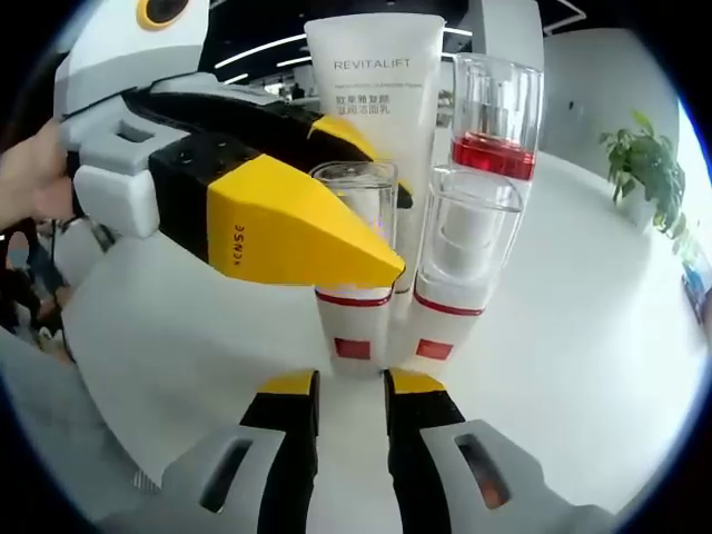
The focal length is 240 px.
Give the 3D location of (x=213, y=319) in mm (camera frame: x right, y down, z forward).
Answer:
(-122, 46, 178)

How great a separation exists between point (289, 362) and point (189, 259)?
0.20 meters

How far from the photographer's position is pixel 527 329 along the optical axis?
14.8 cm

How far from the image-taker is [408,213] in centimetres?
10.9

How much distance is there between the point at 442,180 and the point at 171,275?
0.976 feet

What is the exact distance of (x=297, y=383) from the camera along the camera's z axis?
3.50 inches

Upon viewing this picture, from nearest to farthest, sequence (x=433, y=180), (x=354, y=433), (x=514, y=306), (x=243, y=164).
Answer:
(x=243, y=164)
(x=433, y=180)
(x=354, y=433)
(x=514, y=306)

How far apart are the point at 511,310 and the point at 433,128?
0.16 metres

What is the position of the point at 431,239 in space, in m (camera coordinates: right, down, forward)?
(0.026, -0.009, 0.074)

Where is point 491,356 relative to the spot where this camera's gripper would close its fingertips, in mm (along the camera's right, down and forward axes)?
(87, 8, 10)

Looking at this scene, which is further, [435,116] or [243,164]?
[435,116]

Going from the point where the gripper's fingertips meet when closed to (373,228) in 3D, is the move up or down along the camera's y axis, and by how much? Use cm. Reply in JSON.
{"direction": "up", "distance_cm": 6.7}

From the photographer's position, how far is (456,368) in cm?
13.6

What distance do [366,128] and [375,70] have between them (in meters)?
0.03

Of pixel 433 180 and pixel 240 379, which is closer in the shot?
pixel 433 180

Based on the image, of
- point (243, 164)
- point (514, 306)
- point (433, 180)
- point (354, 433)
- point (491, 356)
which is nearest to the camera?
point (243, 164)

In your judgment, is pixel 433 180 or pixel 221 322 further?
pixel 221 322

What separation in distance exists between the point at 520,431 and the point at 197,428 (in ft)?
0.70

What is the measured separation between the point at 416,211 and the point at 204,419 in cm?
18.6

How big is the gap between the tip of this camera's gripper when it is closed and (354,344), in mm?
35

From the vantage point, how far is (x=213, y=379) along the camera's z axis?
136 millimetres

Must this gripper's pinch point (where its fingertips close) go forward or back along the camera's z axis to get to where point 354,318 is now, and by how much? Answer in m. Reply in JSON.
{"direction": "back", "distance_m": 0.039}

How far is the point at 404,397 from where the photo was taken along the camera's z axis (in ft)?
0.26

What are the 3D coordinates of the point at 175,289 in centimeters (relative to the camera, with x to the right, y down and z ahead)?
(-19.7, 2.5, 20.7)

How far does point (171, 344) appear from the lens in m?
0.16

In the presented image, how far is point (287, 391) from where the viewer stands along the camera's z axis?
0.269 ft

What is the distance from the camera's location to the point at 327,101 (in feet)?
0.28
